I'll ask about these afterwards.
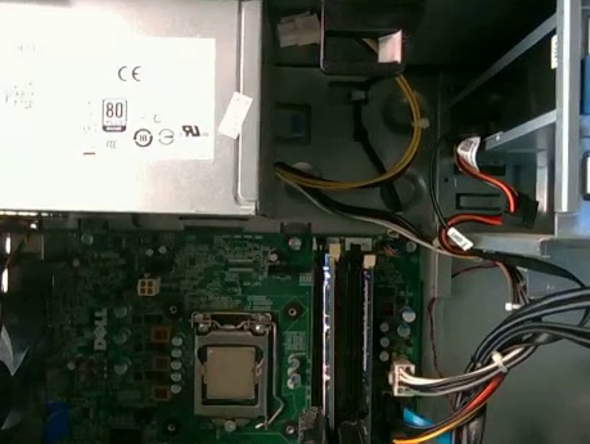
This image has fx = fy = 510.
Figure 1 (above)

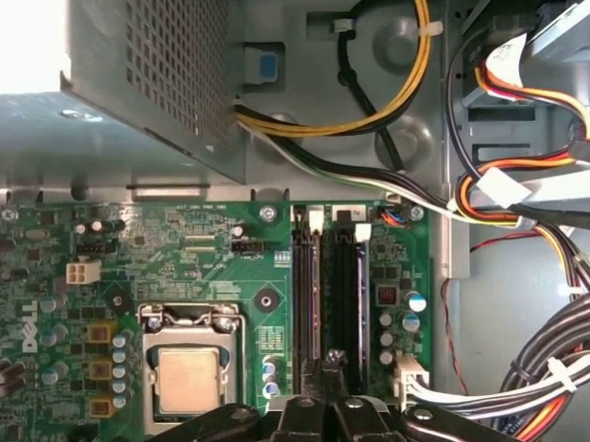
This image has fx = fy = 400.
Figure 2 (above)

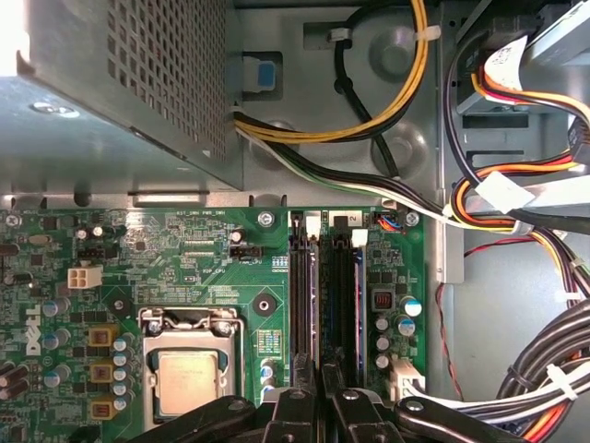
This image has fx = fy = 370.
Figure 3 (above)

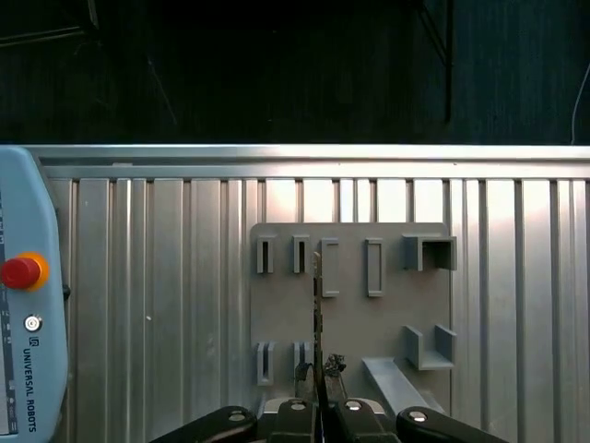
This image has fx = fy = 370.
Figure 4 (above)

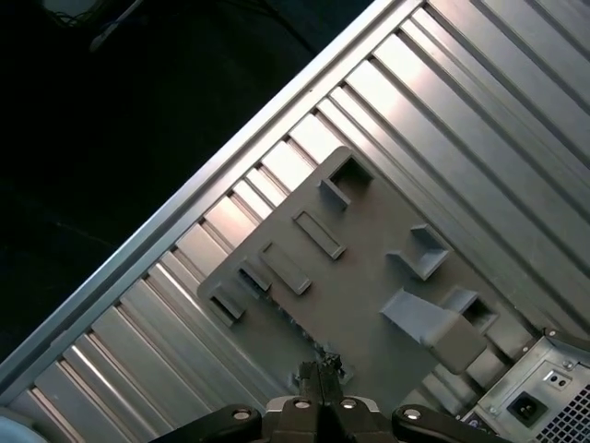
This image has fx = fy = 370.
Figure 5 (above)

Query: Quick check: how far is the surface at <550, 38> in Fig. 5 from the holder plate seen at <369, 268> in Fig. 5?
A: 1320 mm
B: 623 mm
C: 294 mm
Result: C: 294 mm
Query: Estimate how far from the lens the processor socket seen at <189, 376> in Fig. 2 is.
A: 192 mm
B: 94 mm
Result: A: 192 mm
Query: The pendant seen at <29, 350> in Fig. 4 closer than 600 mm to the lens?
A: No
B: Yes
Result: B: Yes
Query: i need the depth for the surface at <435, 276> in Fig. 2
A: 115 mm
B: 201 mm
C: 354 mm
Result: B: 201 mm
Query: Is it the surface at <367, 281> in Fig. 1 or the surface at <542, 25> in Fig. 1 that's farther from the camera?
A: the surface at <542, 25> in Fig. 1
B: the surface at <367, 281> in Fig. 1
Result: B: the surface at <367, 281> in Fig. 1
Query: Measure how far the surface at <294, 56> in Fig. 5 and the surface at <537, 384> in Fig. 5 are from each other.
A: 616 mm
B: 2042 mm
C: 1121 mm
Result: C: 1121 mm
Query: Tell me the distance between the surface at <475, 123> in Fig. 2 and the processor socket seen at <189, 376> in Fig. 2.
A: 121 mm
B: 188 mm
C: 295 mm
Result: B: 188 mm
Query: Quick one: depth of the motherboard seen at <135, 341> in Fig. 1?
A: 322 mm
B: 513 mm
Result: A: 322 mm
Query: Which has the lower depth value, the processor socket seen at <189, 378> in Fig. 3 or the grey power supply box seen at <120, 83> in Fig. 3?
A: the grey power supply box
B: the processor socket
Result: A: the grey power supply box
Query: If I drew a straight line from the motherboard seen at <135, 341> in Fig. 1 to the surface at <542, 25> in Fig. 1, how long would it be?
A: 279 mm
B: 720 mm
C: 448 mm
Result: A: 279 mm
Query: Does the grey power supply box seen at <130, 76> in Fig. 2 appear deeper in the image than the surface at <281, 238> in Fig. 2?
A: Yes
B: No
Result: B: No
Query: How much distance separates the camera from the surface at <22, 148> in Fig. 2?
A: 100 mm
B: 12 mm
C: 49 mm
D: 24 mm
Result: A: 100 mm
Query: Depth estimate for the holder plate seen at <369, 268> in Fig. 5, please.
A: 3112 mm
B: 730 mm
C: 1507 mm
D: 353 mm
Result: D: 353 mm
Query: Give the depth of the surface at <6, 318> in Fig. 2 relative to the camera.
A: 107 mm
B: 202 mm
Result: B: 202 mm
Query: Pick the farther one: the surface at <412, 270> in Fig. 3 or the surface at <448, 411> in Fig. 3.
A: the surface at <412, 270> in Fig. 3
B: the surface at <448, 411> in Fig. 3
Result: A: the surface at <412, 270> in Fig. 3
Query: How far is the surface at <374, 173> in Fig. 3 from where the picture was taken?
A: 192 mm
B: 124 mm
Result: A: 192 mm
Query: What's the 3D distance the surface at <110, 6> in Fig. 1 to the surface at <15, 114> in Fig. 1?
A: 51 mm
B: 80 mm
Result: A: 51 mm
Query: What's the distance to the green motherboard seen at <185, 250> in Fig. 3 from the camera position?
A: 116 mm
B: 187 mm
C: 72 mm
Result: B: 187 mm
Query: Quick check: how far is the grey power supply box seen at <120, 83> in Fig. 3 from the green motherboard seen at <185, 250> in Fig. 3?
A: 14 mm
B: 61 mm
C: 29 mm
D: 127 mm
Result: D: 127 mm
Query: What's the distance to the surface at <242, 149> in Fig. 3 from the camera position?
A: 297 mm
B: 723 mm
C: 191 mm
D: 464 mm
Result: C: 191 mm
